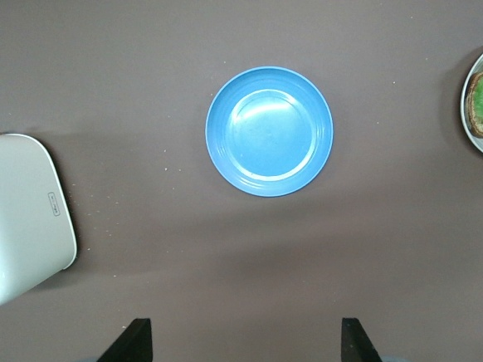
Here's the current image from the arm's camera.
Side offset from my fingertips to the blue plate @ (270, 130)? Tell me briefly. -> 13 mm to the right.
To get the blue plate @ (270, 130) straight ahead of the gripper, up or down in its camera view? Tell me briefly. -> Go up to aim at the blue plate @ (270, 130).
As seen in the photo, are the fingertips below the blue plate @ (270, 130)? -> Yes.
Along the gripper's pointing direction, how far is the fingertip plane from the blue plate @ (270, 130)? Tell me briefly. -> 363 mm from the fingertips.
